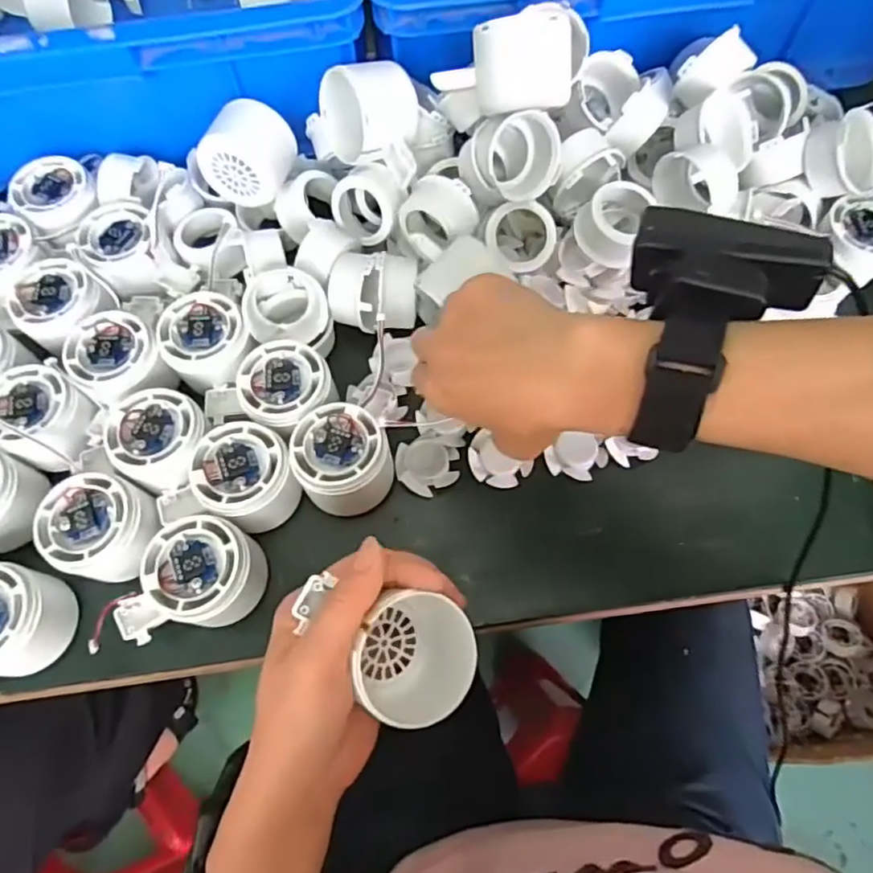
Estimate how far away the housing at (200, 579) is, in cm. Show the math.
Endpoints: (118, 602), (259, 601)
Actual size ≈ 8.2 cm
Apparent size = sqrt((259 - 118)^2 + (602 - 601)^2) = 141 px
Focal length ≈ 610 px
Depth = focal length * actual size / apparent size = 610 * 8.2 / 141 = 35.5 cm
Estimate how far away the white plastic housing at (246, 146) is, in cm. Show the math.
Endpoints: (277, 112), (220, 199)
Actual size ≈ 7.5 cm
Apparent size = sqrt((277 - 220)^2 + (199 - 112)^2) = 104 px
Depth = focal length * actual size / apparent size = 610 * 7.5 / 104 = 44.0 cm
